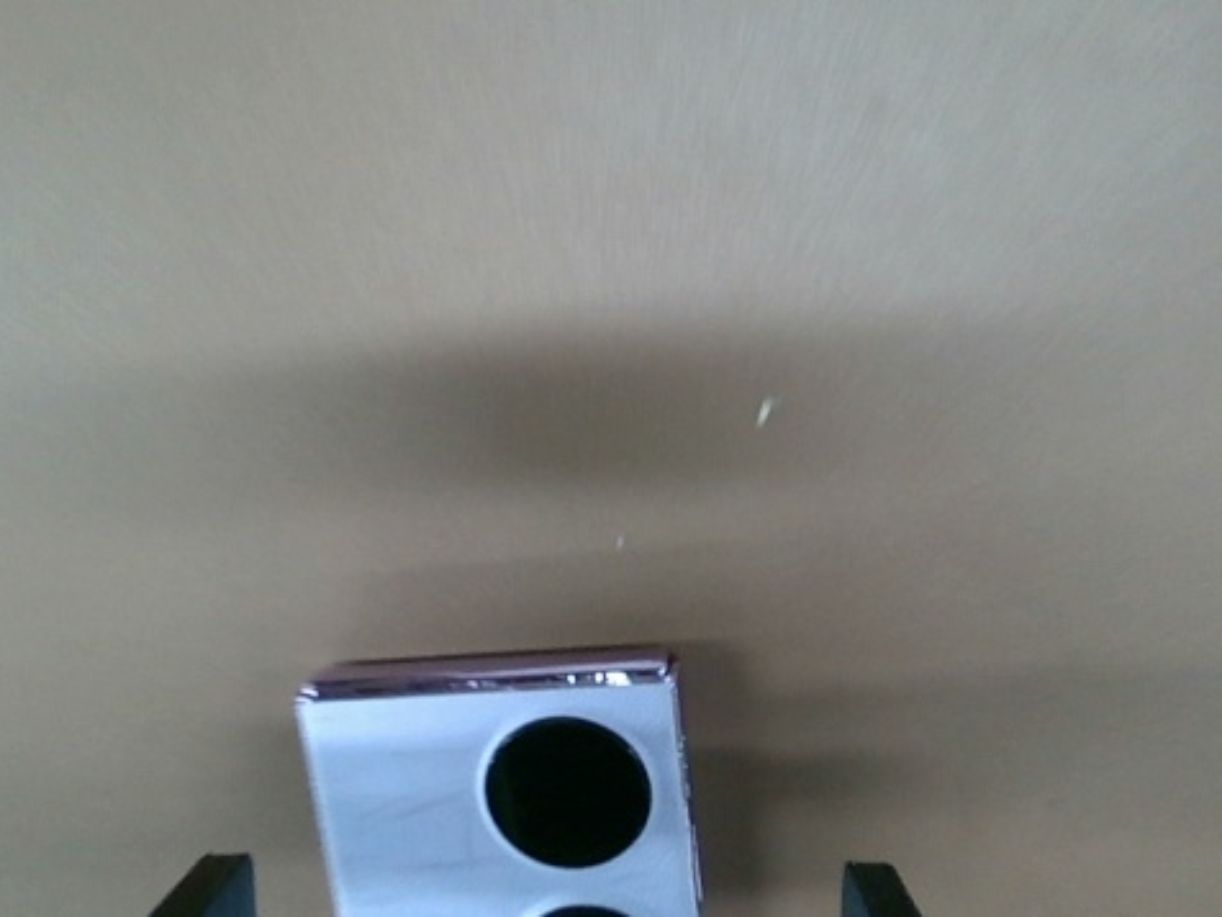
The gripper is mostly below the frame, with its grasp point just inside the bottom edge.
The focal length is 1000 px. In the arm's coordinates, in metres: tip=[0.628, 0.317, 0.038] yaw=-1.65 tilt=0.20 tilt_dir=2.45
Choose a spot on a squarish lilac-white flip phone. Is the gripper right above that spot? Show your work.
Squarish lilac-white flip phone: pixel (504, 874)
Where the gripper would land: (575, 797)
Gap right in the image ≈ -0.015 m
Gap up in the image ≈ -0.017 m
Image right, in the arm's axes = (cos(yaw), sin(yaw)) = (cos(-1.65), sin(-1.65)) = (-0.079, -0.997)
Image up, in the arm's axes = (-sin(yaw), cos(yaw)) = (0.997, -0.079)
Move = gap right × image right + gap up × image up = -0.015 × (-0.079, -0.997) + (-0.017) × (0.997, -0.079) = (-0.016, 0.016) m
Goal = tip + move = (0.628, 0.317) + (-0.016, 0.016) = (0.612, 0.333) m
Length of the move = √((-0.016)² + 0.016²) = 0.023 m
Lined up (within 0.02 m)? 0.023 ≥ 0.02, so no
